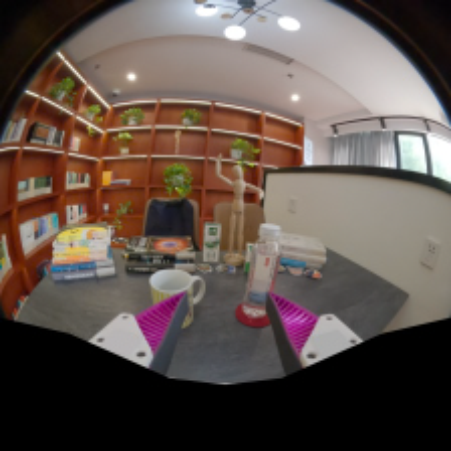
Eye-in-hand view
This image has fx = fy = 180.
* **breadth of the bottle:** 48 mm.
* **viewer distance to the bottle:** 291 mm.
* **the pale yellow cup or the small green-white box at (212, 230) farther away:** The small green-white box.
